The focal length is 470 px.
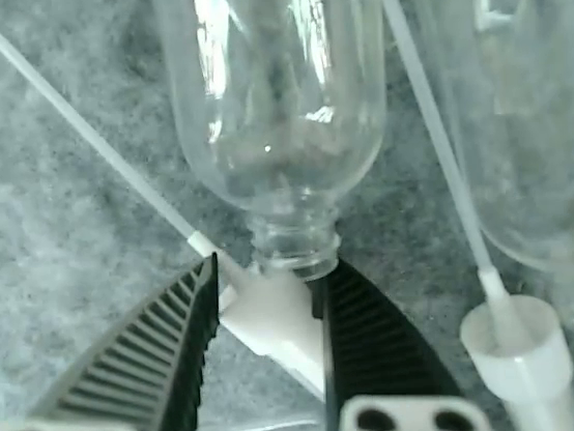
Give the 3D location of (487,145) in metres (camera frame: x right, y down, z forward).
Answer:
(0.047, -0.017, 0.113)

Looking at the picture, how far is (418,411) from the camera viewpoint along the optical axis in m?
0.092

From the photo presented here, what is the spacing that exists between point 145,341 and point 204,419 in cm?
4.3

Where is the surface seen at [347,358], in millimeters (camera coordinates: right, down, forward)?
(14, 34, 110)

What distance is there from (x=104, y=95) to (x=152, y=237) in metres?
0.038

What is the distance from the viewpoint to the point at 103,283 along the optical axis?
13.0cm

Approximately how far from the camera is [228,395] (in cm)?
14.0

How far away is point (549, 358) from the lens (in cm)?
11.4

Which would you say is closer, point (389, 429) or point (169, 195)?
point (389, 429)

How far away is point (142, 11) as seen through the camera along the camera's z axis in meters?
0.107

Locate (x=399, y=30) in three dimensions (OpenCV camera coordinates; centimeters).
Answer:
(2.5, -4.1, 10.6)

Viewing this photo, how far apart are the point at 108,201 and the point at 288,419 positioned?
0.083m

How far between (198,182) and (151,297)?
0.119 feet

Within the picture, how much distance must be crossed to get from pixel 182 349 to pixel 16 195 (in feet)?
0.200

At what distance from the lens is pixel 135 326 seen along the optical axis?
0.119 meters

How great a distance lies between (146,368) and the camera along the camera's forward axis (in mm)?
108

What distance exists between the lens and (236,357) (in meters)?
0.136

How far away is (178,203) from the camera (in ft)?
0.400

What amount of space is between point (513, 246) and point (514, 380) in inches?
1.30

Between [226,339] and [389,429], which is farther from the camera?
[226,339]

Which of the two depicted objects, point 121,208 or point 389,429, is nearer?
point 389,429
